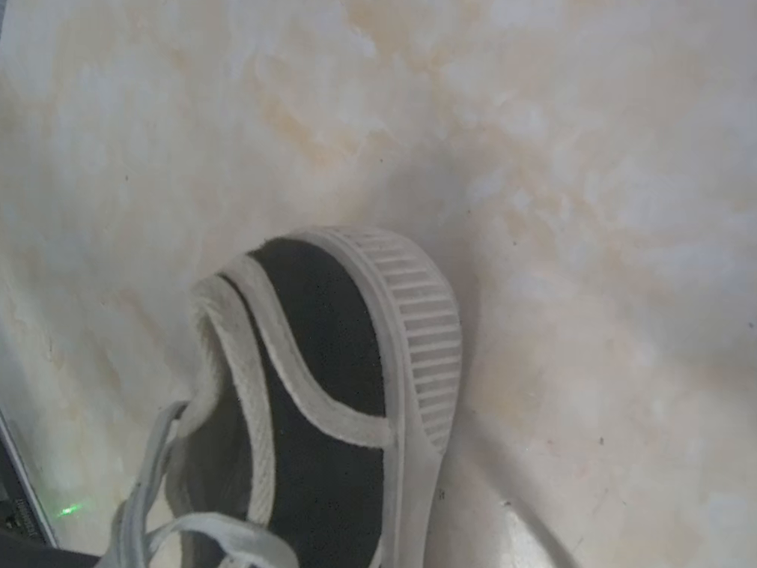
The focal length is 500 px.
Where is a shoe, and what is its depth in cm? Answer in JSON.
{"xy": [297, 464], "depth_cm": 12.9}
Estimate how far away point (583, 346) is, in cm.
15.6
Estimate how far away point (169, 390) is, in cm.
28.1
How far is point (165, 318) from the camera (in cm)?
28.0
